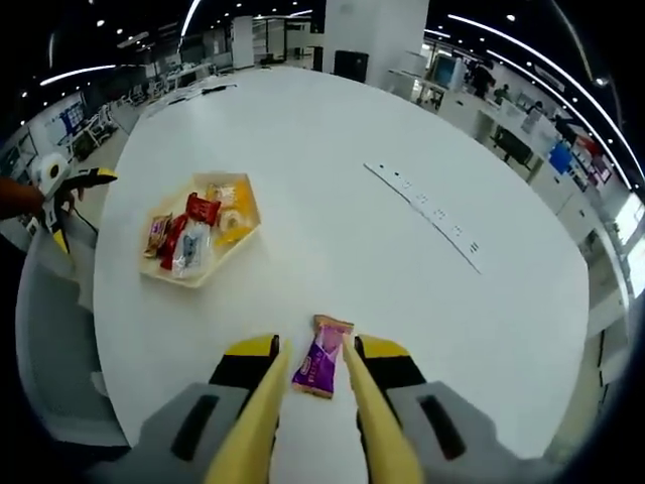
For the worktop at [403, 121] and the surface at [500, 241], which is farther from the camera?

the worktop at [403, 121]

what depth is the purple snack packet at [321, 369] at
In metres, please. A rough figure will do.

0.18 metres

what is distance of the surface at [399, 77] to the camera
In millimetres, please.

2038 millimetres

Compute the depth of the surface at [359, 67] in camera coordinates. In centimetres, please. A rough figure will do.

190 centimetres

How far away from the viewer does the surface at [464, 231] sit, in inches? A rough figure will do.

12 inches

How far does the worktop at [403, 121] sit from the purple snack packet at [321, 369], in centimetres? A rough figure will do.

71 centimetres

